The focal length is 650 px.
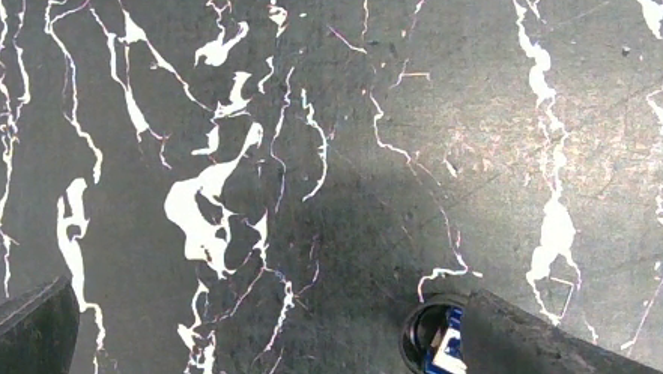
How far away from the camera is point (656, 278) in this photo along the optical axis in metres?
0.223

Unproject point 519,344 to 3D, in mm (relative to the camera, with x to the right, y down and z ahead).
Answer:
(33, 28, 115)

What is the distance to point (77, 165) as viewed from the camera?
0.812 ft

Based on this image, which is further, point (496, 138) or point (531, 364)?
point (496, 138)

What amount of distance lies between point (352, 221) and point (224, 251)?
0.049m

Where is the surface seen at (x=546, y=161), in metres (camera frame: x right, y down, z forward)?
(0.072, -0.008, 0.228)

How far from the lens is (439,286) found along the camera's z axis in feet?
0.759

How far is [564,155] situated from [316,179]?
0.278 feet

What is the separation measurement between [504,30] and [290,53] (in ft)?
0.243

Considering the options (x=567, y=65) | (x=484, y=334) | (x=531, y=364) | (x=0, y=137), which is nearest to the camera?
(x=531, y=364)

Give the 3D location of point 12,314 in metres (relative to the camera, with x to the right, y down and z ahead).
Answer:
(-0.059, 0.024, 0.115)

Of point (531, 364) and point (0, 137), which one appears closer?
point (531, 364)

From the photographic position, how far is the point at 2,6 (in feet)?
0.826

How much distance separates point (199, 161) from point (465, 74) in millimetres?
100

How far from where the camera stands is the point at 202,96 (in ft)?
0.794

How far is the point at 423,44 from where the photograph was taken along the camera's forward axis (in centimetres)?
23.3

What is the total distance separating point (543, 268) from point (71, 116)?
0.184 meters

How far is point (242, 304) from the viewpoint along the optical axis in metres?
0.240

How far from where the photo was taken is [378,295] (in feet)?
0.767

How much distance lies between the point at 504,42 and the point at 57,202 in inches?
6.94

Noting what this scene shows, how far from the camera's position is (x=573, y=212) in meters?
0.226

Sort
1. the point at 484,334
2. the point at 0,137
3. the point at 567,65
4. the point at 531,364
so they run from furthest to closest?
the point at 0,137 → the point at 567,65 → the point at 484,334 → the point at 531,364
